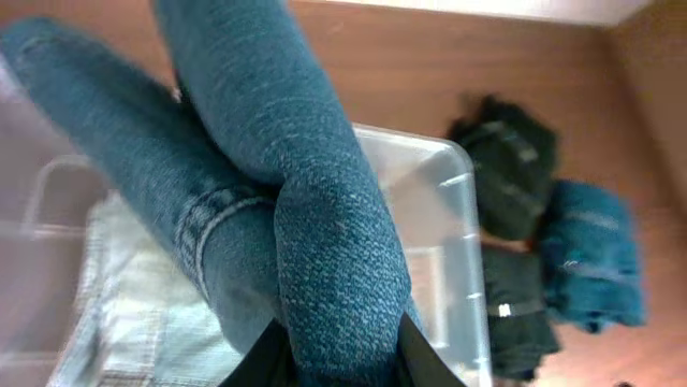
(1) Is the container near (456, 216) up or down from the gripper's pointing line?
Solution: Down.
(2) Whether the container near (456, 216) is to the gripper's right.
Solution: Yes.
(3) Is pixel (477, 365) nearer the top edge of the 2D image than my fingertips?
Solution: No.
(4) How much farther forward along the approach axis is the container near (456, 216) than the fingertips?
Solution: 20.6 cm.
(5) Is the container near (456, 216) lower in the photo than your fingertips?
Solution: No.
